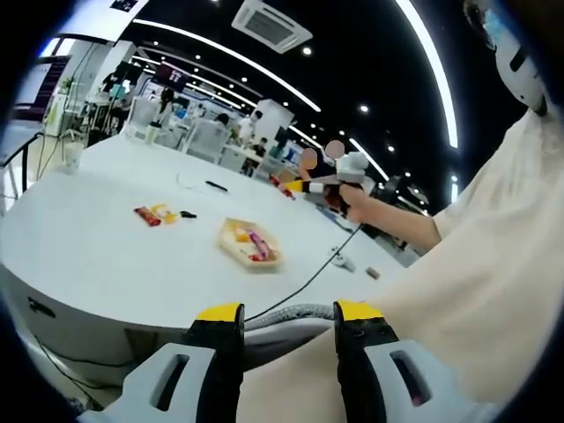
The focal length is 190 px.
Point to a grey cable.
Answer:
[291,313]

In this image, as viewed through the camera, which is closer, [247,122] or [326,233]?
[326,233]

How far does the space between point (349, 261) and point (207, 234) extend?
598mm

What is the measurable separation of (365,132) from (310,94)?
1.70m

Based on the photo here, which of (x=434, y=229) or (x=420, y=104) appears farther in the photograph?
(x=420, y=104)

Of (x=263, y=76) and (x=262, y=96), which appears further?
(x=262, y=96)

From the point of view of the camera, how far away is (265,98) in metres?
5.04

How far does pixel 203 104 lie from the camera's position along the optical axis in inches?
191.19

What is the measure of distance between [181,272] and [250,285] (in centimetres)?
15.7

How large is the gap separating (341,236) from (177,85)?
302.0 cm

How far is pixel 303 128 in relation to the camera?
540.2 cm

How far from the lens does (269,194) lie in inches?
50.33

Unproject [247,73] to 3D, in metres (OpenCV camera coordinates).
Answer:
(-1.090, -4.054, 4.132)

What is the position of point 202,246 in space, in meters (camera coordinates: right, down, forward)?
(-0.203, 0.074, 0.422)

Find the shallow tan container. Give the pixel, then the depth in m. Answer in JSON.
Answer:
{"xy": [227, 245], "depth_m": 0.465}

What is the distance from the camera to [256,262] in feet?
1.46

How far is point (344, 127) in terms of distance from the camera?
461.8 centimetres

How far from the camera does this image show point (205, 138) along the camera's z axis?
2.06 meters

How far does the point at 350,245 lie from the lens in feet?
3.81
